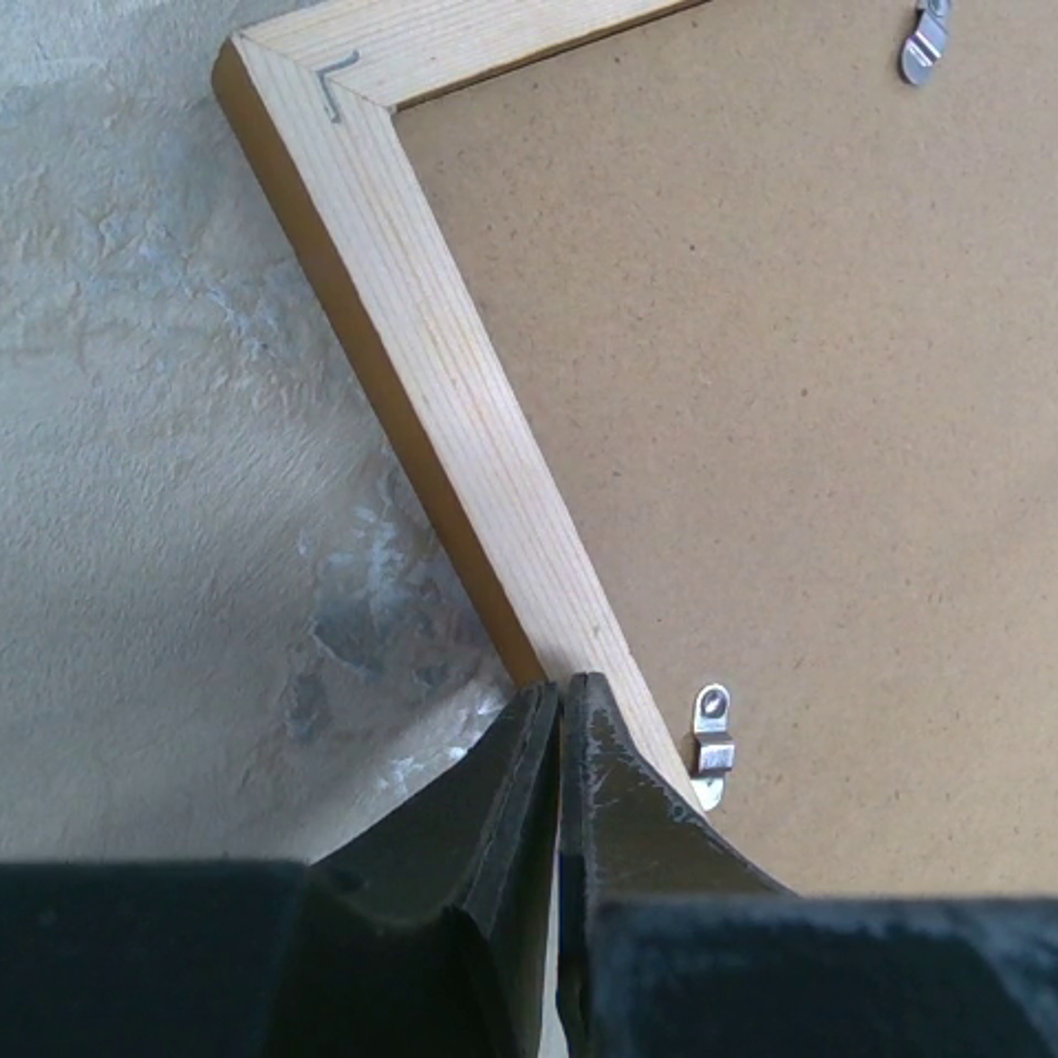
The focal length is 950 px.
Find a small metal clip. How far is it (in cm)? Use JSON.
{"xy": [713, 761], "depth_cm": 17.6}
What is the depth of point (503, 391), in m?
0.143
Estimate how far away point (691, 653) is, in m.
0.172
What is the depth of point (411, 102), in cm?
13.4
